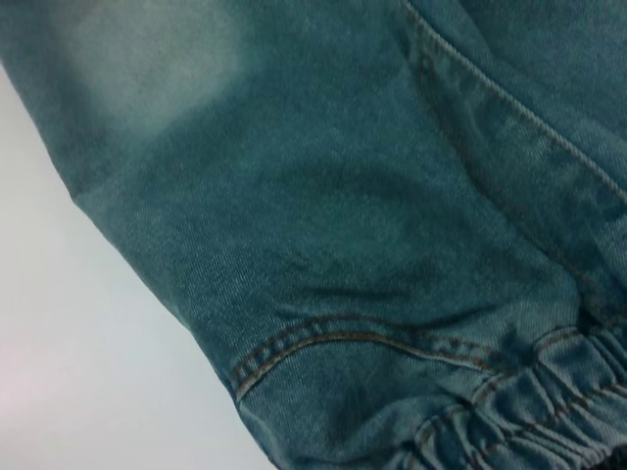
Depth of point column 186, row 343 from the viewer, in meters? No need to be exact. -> 0.26 m
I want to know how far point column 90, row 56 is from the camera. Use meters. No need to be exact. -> 0.35 m
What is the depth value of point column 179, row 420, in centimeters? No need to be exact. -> 24 cm
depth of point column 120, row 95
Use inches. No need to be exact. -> 13 in
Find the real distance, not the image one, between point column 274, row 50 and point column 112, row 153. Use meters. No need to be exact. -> 0.10 m
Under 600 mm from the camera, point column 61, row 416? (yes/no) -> yes
